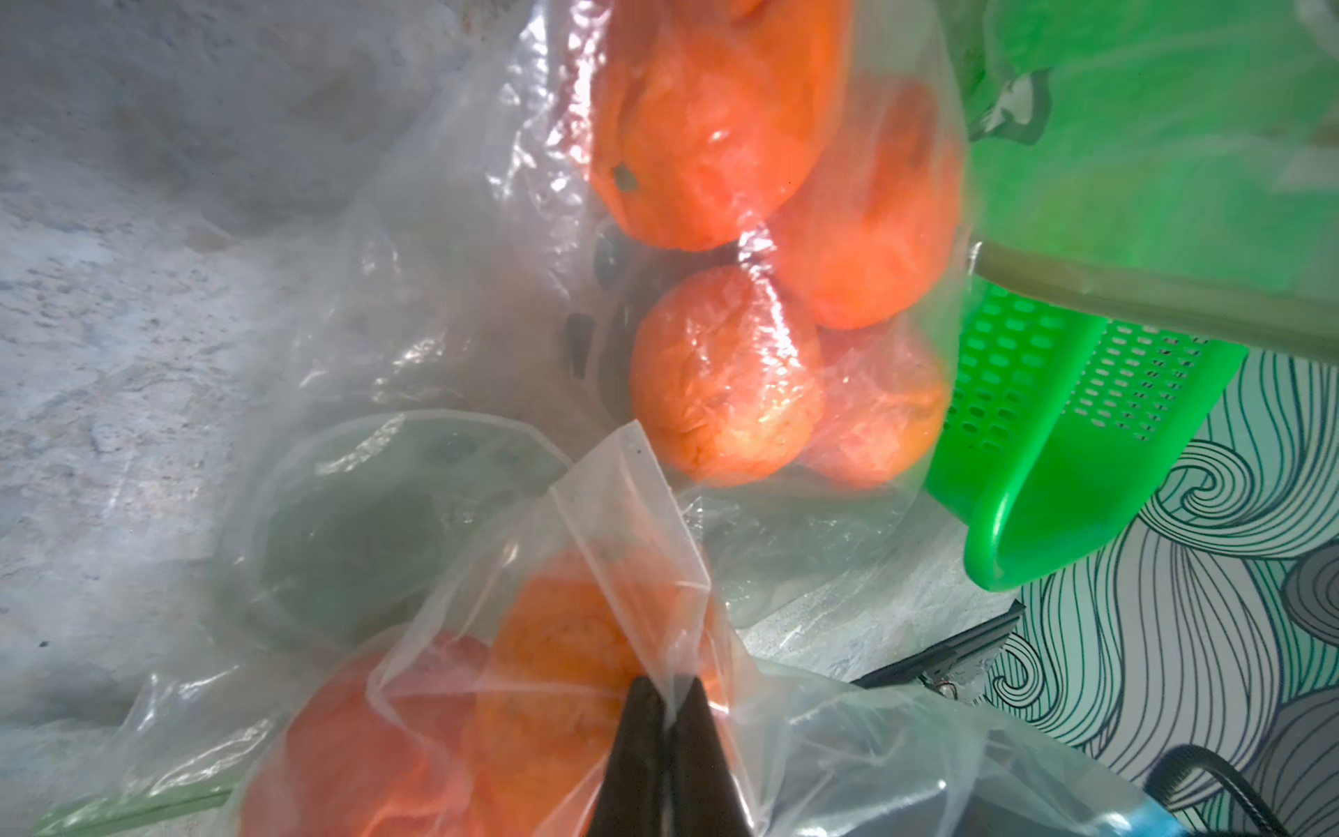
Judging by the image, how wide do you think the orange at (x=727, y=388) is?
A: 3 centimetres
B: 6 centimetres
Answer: B
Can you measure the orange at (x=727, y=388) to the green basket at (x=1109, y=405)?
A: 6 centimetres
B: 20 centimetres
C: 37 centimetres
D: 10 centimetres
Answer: C
